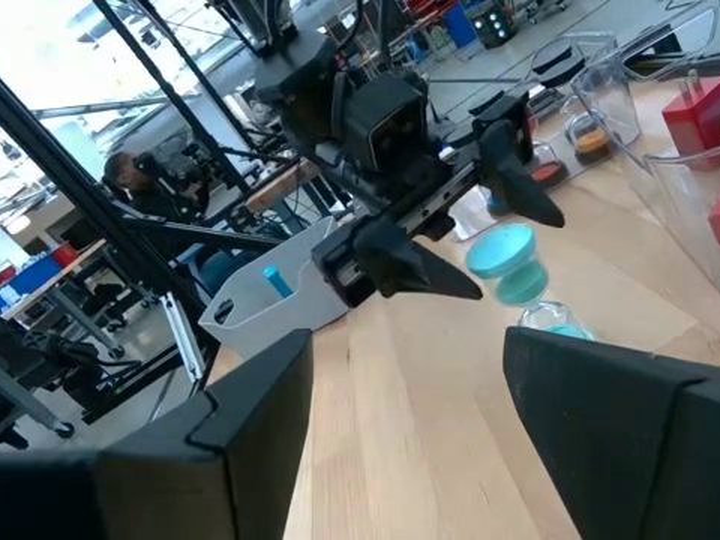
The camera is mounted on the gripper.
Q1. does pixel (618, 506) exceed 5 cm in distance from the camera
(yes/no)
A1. Yes.

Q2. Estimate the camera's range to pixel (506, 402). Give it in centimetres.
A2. Its depth is about 32.2 cm.

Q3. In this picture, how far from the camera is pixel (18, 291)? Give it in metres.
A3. Roughly 3.304 m from the viewpoint.

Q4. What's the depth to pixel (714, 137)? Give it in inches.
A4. Pixel (714, 137) sits about 14.8 in away.

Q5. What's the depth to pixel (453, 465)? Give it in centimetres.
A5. The camera is 30.7 cm from pixel (453, 465).

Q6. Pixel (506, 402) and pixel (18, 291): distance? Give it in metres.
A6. 3.822 m or so.

